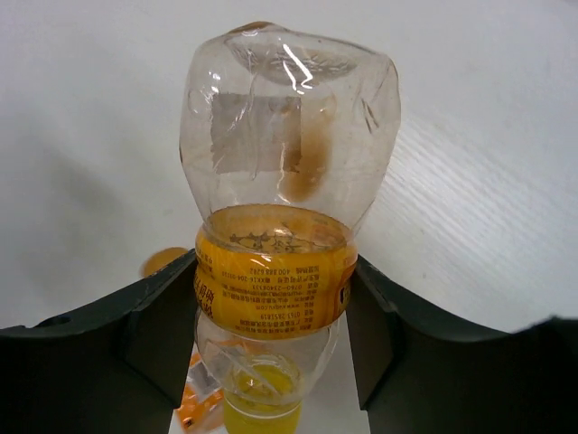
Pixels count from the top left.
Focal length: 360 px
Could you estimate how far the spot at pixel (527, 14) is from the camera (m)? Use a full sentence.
The spot at pixel (527, 14) is at a depth of 0.236 meters.
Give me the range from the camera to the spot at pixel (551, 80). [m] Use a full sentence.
From where the picture was taken, the spot at pixel (551, 80) is about 0.227 meters away.
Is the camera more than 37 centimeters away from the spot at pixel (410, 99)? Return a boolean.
false
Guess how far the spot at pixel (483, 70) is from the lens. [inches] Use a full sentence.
Seen from the camera, the spot at pixel (483, 70) lies at a depth of 9.4 inches.
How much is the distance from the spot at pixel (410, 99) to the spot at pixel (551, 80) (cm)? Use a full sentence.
The estimated distance from the spot at pixel (551, 80) to the spot at pixel (410, 99) is 8.7 centimeters.
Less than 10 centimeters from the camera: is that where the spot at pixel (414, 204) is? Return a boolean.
false
